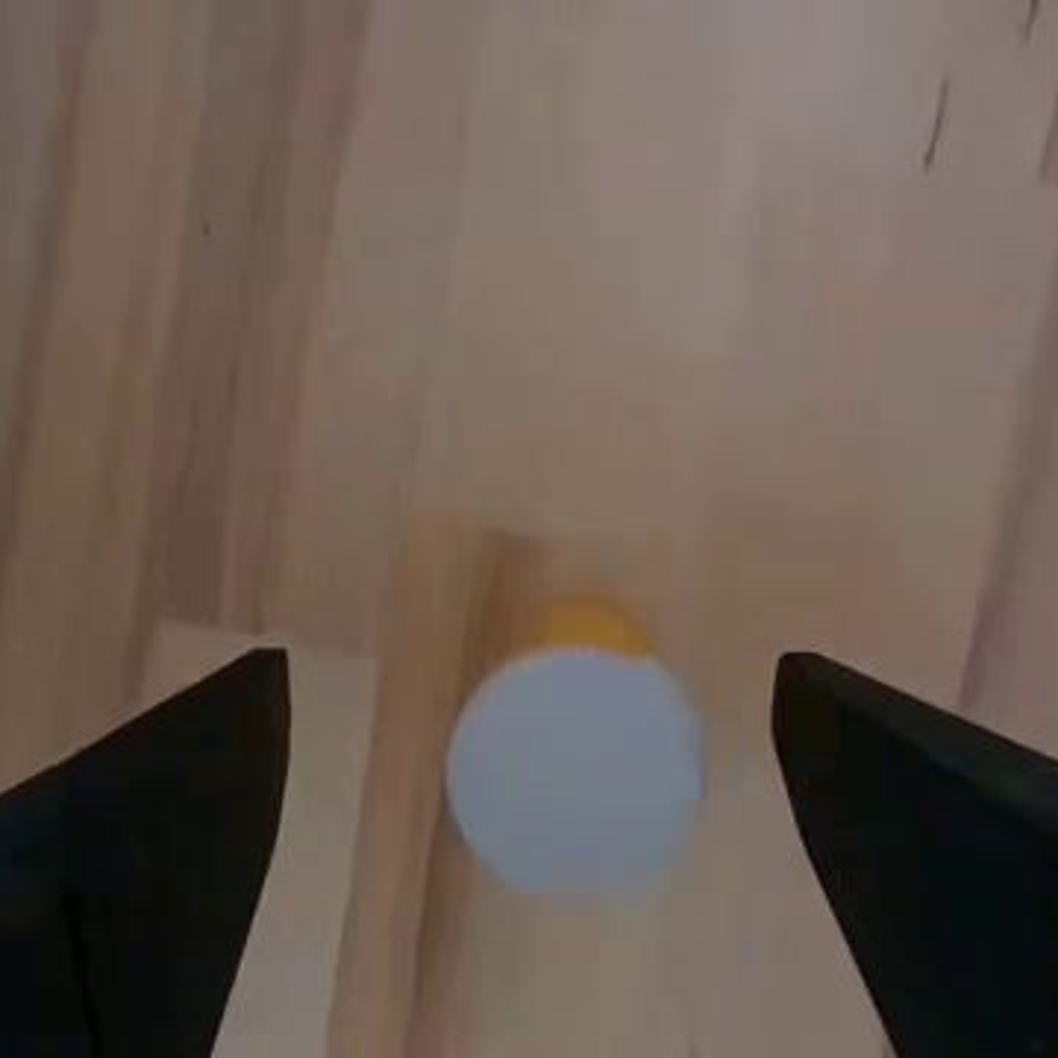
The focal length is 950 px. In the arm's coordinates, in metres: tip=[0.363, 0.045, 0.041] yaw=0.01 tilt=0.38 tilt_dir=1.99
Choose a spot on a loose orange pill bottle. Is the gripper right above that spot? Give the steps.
Loose orange pill bottle: pixel (580, 771)
Where the gripper would land: (553, 704)
Error right in the picture ≈ 0.004 m
Error up in the picture ≈ -0.006 m
Picture right, in the arm's axes = (cos(yaw), sin(yaw)) = (cos(0.01), sin(0.01)) = (1.000, 0.010)
Picture up, in the arm's axes = (-sin(yaw), cos(yaw)) = (-0.010, 1.000)
Move = error right × picture right + error up × picture up = 0.004 × (1.000, 0.010) + (-0.006) × (-0.010, 1.000) = (0.004, -0.006) m
Target = tip + move = (0.363, 0.045) + (0.004, -0.006) = (0.367, 0.039) m
Length of the move = √(0.004² + (-0.006)²) = 0.007 m
Lined up (within 0.02 m)? 0.007 < 0.02, so yes
